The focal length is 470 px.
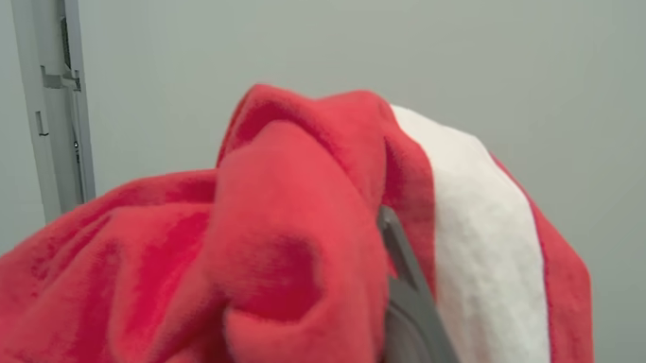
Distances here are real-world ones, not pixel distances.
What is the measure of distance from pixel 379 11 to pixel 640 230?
0.404m

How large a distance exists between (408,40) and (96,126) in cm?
51.8

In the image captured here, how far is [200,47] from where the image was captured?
25.67 inches

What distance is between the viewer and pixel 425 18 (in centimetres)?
53.5

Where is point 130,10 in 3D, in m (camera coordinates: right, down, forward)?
(-0.274, -0.244, 0.670)

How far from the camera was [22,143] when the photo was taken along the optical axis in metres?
0.632

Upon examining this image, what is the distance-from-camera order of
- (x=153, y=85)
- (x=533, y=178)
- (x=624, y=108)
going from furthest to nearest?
(x=153, y=85) > (x=533, y=178) > (x=624, y=108)

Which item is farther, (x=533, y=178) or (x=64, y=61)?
(x=64, y=61)

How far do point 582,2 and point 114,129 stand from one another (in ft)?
2.214

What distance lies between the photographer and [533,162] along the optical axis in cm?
54.6

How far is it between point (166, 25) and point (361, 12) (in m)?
0.284

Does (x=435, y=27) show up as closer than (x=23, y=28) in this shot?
Yes

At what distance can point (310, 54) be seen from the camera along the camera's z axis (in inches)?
23.59

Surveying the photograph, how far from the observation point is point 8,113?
1.993 feet

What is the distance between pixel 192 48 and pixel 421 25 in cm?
32.0

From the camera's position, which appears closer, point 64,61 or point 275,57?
point 275,57

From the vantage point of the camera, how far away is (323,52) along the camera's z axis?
1.945 feet

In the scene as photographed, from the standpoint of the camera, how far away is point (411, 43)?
55.1 centimetres

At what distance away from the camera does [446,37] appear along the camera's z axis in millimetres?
535

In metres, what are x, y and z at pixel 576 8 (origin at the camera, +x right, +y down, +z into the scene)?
(0.272, -0.186, 0.478)

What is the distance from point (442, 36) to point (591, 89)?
17.7 centimetres

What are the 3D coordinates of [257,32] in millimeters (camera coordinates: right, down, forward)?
(-85, -196, 615)

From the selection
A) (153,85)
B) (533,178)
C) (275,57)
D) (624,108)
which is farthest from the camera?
(153,85)
